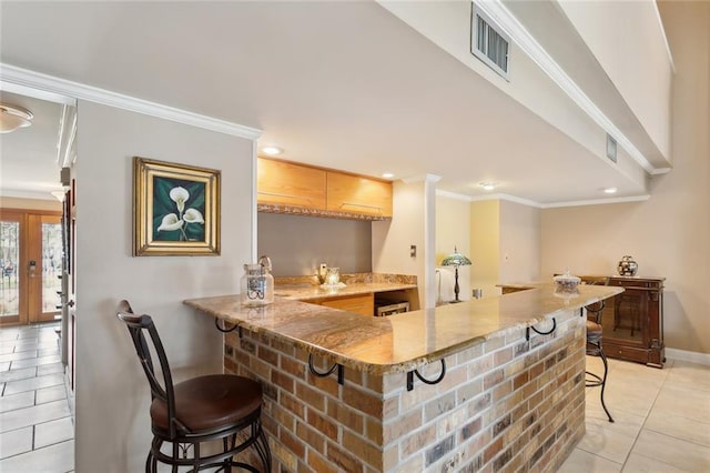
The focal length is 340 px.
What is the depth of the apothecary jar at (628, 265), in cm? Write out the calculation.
Endpoints: (627, 255), (627, 276)
Real size ≈ 27.3 cm
Size in the image = 276 − 255 = 21 px
Distance = focal length × real size ÷ size in the image = 340 × 27.3 ÷ 21 = 442.0 cm
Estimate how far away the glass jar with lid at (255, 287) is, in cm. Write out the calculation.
Endpoints: (257, 263), (257, 306)
Real size ≈ 22.9 cm
Size in the image = 306 − 263 = 43 px
Distance = focal length × real size ÷ size in the image = 340 × 22.9 ÷ 43 = 181.1 cm
